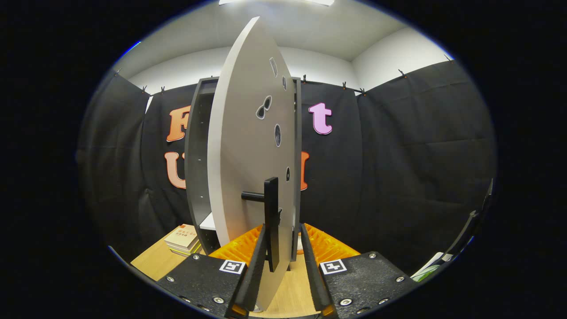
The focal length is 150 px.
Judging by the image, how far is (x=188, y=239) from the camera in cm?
52.1

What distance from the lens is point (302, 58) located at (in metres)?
1.162

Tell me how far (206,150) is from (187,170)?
0.584 ft

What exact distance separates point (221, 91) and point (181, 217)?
1.202 m

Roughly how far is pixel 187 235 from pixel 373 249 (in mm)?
1344

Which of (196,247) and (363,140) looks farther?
(363,140)

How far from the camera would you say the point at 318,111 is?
3.499ft

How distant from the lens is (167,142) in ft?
2.708

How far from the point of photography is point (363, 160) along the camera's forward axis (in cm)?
110.2

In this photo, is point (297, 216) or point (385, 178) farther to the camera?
point (385, 178)

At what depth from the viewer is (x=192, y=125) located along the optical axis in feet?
1.321

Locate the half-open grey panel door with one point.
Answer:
(248,146)

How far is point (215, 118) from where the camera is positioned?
0.384ft

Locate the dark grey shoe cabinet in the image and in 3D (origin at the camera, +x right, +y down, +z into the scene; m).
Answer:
(197, 168), at (-0.325, 0.014, 0.459)

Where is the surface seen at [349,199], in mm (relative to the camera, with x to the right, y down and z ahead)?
(518, 321, 1090)

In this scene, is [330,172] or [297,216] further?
[330,172]

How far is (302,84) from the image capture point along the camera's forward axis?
1.052m

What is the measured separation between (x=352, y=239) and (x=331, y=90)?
158.4 centimetres

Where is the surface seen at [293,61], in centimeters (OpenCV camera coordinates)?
(7.8, -124.7, 114.3)
